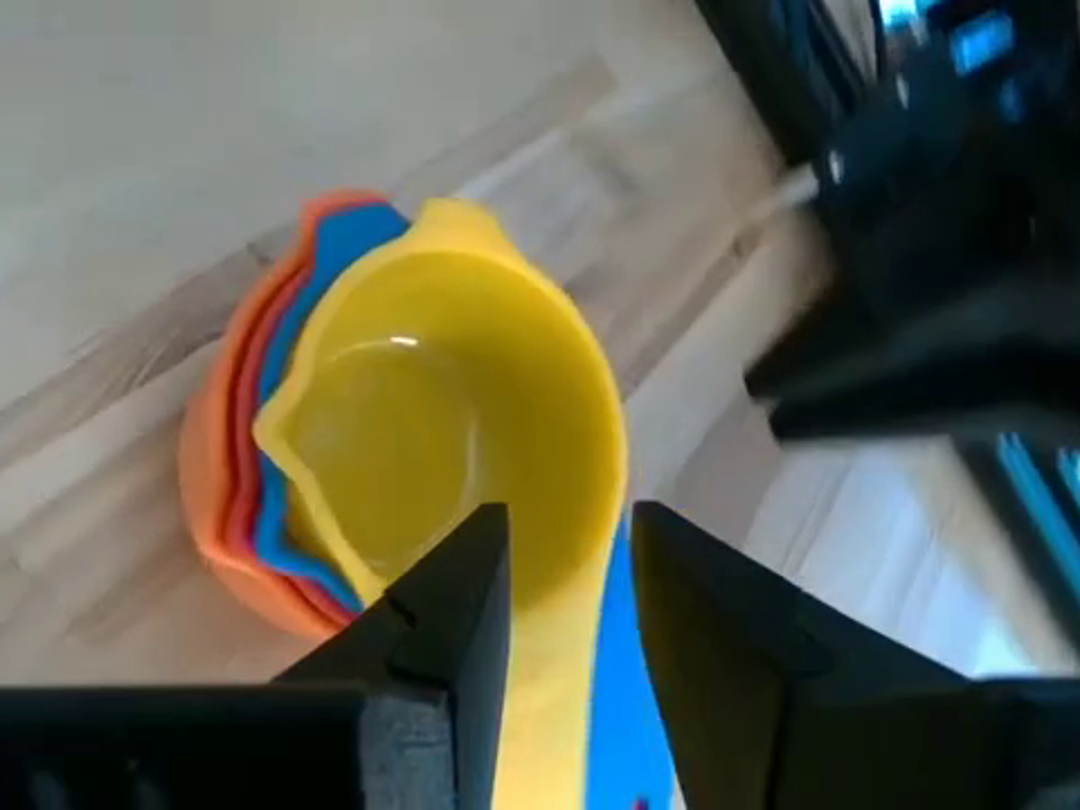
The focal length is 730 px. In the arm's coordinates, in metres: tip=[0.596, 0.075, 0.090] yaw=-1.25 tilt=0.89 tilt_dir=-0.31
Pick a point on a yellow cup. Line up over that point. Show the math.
Yellow cup: pixel (439, 439)
Spot straight below the gripper: (339, 574)
Error right in the picture ≈ 0.007 m
Error up in the picture ≈ 0.028 m
Picture right, in the arm's axes = (cos(yaw), sin(yaw)) = (cos(-1.25), sin(-1.25)) = (0.315, -0.949)
Picture up, in the arm's axes = (-sin(yaw), cos(yaw)) = (0.949, 0.315)
Move = error right × picture right + error up × picture up = 0.007 × (0.315, -0.949) + 0.028 × (0.949, 0.315) = (0.029, 0.002) m
Target = tip + move = (0.596, 0.075) + (0.029, 0.002) = (0.625, 0.077) m
Length of the move = √(0.029² + 0.002²) = 0.029 m
Lined up to begin with (within 0.02 m)? 0.029 ≥ 0.02, so no
